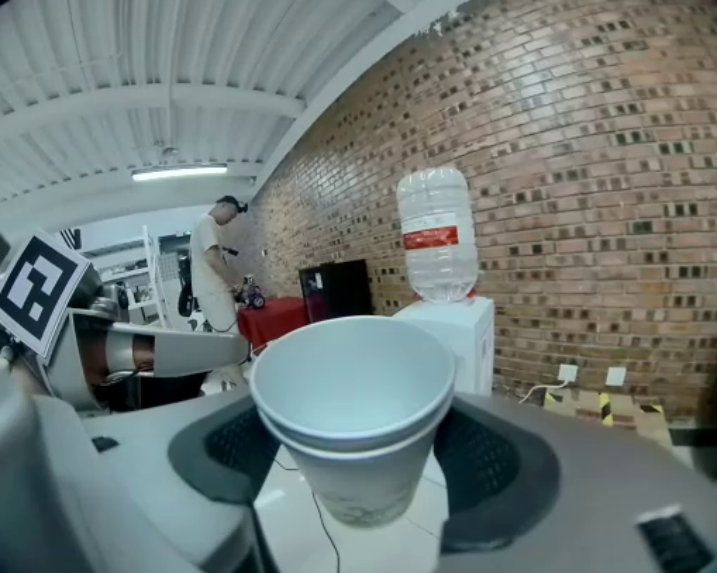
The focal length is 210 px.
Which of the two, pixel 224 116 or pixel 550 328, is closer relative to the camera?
pixel 550 328

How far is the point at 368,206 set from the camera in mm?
1435

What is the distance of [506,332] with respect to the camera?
3.060 feet

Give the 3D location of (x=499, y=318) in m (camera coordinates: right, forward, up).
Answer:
(0.708, 0.949, -0.164)

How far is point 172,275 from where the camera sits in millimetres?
3211

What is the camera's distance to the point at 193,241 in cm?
133.0

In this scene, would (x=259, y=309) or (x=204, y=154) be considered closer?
(x=259, y=309)

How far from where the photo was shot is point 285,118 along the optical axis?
2.002 meters

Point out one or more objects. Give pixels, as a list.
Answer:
- cup [352,411]

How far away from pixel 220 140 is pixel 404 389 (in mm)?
3227

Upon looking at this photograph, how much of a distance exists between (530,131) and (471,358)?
0.959 meters

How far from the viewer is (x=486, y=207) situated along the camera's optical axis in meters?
0.882

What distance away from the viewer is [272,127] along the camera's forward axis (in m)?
2.135

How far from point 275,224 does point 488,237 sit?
103.12 inches

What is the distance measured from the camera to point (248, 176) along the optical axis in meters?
3.193

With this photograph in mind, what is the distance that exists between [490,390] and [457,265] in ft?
1.876

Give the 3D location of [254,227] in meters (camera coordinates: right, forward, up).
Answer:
(-1.903, 3.566, 1.081)

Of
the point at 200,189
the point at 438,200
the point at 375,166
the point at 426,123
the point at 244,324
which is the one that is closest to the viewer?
the point at 438,200
